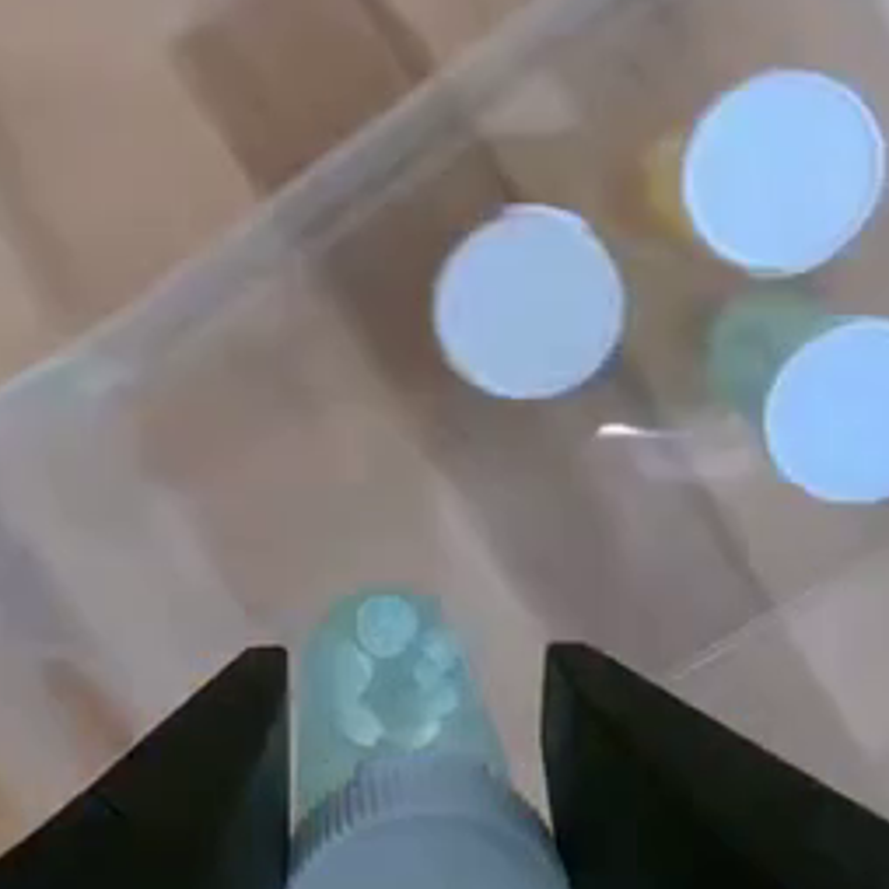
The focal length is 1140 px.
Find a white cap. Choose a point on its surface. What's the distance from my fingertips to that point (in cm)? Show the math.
Where the fingertips would meet: pixel (431, 688), depth ≈ 10.9 cm
White cap: pixel (530, 299), depth ≈ 16.3 cm
Ahead = object depth − fingertip depth = 16.3 − 10.9 = 5.4 cm
Right of the fingertips ≈ 1.9 cm
Down from the fingertips ≈ -4.7 cm
Total distance = √(ahead² + right² + down²) = √(5.4² + 1.9² + (-4.7)²) = 7.4 cm
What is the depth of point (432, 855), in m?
0.096
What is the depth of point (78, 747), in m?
0.270
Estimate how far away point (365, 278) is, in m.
0.231
